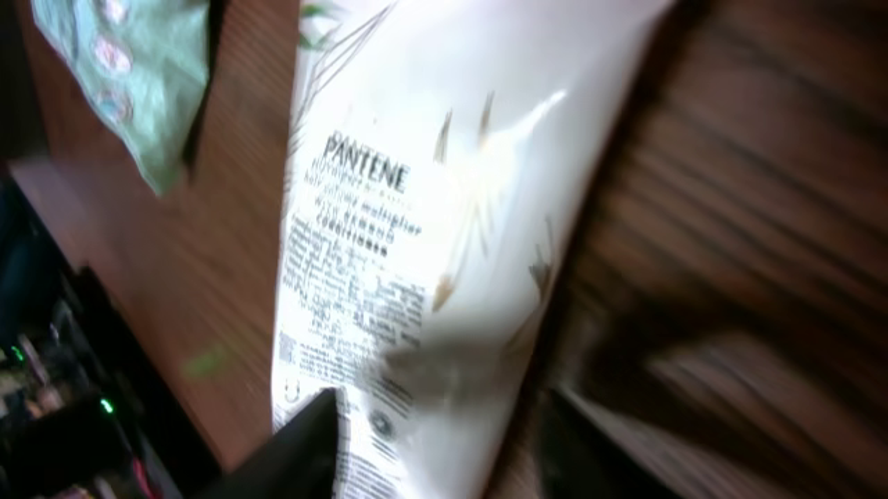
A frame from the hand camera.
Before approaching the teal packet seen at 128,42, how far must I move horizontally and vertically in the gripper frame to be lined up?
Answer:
Left by 0.101 m and up by 0.072 m
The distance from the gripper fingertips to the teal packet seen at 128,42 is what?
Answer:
Around 0.151 m
